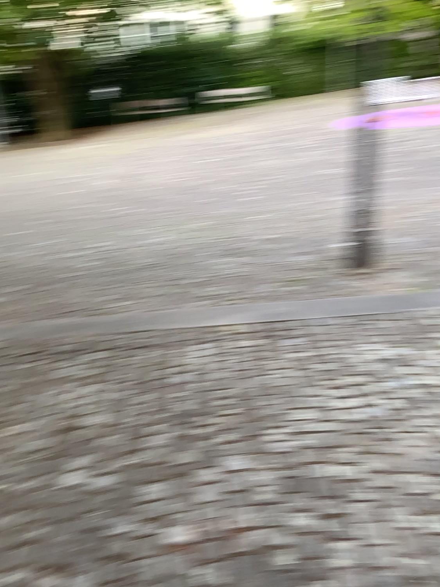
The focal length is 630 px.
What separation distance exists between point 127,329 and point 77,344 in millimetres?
353

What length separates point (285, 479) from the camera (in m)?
2.39

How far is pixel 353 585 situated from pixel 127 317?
270 centimetres

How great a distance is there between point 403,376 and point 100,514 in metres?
1.62

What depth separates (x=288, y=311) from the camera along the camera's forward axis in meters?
4.15

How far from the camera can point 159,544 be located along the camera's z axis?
6.86 feet

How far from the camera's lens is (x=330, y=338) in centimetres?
365

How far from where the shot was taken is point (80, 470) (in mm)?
2528

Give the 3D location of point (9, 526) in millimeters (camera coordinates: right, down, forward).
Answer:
(-748, 829, 2215)

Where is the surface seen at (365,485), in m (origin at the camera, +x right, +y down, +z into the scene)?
(0.53, 0.71, 2.32)

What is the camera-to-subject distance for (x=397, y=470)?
2.38 meters

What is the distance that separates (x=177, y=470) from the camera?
8.20 feet

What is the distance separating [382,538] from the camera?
205cm

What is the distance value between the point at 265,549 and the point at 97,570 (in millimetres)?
540

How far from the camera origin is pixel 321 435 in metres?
2.67

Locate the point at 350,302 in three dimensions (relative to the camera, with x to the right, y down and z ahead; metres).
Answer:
(0.87, 0.07, 4.21)
